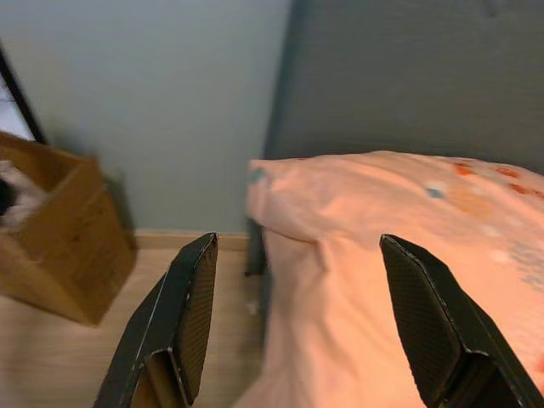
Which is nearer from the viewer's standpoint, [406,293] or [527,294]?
[406,293]

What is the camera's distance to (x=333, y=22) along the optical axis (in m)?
0.402

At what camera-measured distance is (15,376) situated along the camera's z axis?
783 millimetres

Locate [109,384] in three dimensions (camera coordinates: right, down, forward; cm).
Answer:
(-2.9, 3.2, 6.1)

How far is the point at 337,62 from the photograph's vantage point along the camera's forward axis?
43.9 centimetres

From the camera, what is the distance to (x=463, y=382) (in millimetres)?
71

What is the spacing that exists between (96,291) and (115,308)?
0.252 feet

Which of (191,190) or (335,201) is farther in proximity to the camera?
(191,190)

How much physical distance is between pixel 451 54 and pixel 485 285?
0.280 m

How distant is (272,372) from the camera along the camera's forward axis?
0.393 metres

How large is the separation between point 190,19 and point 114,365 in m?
0.524

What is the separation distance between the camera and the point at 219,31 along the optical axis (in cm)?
50.6

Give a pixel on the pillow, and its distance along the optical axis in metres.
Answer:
[348, 246], 0.371 metres

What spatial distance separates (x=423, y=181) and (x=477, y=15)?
0.199 metres

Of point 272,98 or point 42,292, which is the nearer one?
point 272,98

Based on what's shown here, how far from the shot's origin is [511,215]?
44.1cm

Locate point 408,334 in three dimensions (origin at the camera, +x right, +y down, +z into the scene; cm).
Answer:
(3.6, 3.6, 9.3)

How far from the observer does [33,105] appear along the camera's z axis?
60.3 centimetres
